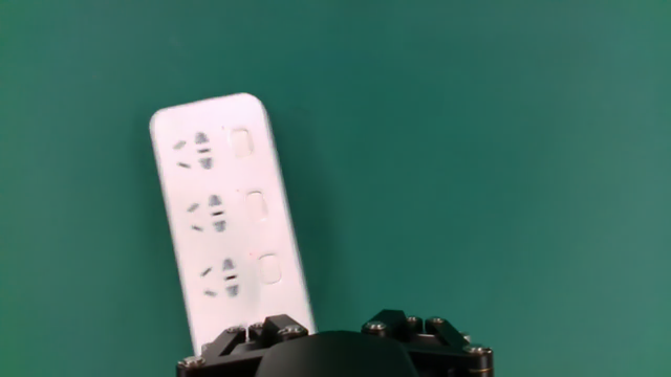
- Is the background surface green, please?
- Yes, the surface is green.
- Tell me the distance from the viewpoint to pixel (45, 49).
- The camera is separated from pixel (45, 49) by 34.6 cm.
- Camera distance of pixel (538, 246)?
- Pixel (538, 246) has a depth from the camera of 33.5 cm.
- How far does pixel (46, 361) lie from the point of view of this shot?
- The camera sees pixel (46, 361) at a depth of 32.4 cm.
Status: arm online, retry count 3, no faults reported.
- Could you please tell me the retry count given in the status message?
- The retry count is 3.
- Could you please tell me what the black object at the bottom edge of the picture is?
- A robotic gripper
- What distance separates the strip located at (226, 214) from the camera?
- The strip located at (226, 214) appears at a camera distance of 30.8 cm.
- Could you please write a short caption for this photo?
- A white power strip lies on a green surface in front of a black gripper.
